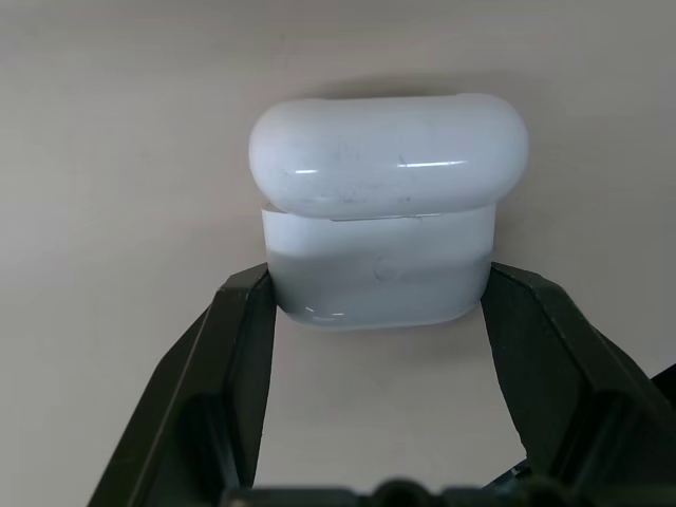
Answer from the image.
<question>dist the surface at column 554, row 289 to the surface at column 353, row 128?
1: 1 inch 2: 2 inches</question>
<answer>2</answer>
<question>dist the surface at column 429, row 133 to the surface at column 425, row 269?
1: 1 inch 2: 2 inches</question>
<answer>1</answer>
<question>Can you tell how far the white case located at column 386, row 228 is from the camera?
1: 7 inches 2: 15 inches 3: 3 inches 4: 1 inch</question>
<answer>3</answer>
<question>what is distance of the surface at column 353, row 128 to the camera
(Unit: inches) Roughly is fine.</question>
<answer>3 inches.</answer>
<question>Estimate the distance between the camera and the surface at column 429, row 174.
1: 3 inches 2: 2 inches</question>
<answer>1</answer>
